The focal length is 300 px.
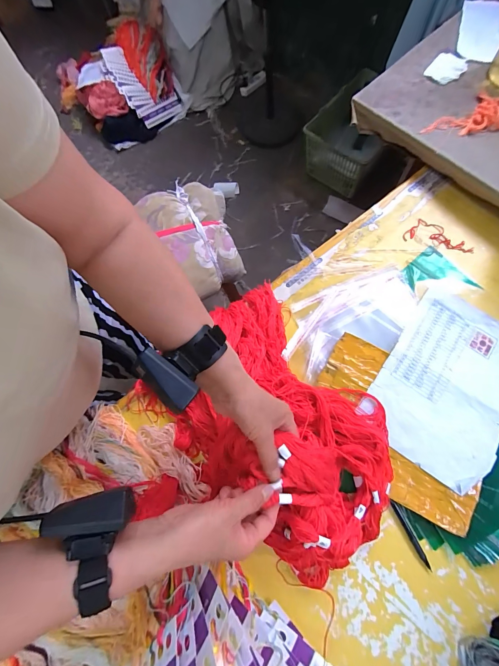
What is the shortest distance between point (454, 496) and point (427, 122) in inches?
26.18

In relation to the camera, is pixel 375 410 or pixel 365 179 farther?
pixel 365 179

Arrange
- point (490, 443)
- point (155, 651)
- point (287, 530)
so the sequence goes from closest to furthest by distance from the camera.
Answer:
point (155, 651), point (287, 530), point (490, 443)

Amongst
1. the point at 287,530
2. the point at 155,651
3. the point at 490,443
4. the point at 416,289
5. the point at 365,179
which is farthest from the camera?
the point at 365,179

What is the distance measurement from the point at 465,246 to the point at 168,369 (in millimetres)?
588

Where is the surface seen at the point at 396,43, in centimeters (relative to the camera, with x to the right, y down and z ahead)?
(56.9, -111.7, 114.3)

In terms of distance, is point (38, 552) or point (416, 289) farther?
point (416, 289)

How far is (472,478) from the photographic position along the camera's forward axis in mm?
443

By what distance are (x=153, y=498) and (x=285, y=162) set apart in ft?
4.789

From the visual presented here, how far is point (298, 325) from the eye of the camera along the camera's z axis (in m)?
0.530

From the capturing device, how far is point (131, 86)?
138.4cm

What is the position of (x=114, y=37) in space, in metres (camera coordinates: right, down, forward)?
(-0.624, -1.370, 1.409)

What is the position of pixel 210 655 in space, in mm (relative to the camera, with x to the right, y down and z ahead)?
(-35, 295, 280)

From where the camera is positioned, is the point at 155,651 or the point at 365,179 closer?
the point at 155,651

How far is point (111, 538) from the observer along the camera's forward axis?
0.267m

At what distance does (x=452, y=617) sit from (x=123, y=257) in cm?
61.7

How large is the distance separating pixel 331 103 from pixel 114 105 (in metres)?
0.987

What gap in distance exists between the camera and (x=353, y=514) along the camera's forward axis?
0.412m

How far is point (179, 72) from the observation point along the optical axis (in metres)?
1.473

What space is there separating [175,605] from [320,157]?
1.417 meters

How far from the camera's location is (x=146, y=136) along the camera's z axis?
1.472 m

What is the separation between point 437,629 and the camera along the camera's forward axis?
15.98 inches

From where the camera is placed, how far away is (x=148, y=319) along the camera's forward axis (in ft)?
1.029
